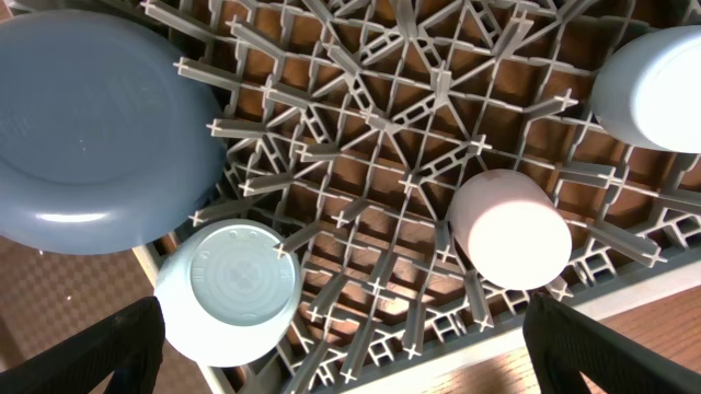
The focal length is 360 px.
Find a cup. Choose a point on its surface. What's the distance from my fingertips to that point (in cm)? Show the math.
Where the fingertips would meet: pixel (346, 325), depth ~ 9.5 cm
Cup: pixel (507, 222), depth ~ 20.8 cm
Ahead = object depth - fingertip depth = 20.8 - 9.5 = 11.3 cm
Right of the fingertips ~ 9.4 cm
Down from the fingertips ~ -1.9 cm
Straight-line distance = sqrt(ahead**2 + right**2 + down**2) = sqrt(11.3**2 + 9.4**2 + (-1.9)**2) = 14.8 cm
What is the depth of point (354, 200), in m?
0.322
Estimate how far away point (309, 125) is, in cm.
32.5
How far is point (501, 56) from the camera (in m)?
0.268
